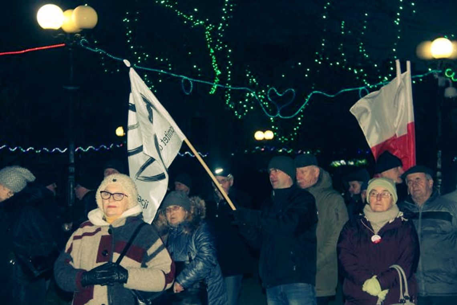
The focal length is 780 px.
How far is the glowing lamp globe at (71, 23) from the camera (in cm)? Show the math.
Endpoints: (70, 9), (70, 33)
Physical size ~ 33.6 cm
Size in the image = 33 - 9 = 24 px
Depth = focal length * physical size / size in the image = 780 * 33.6 / 24 = 1092.0 cm
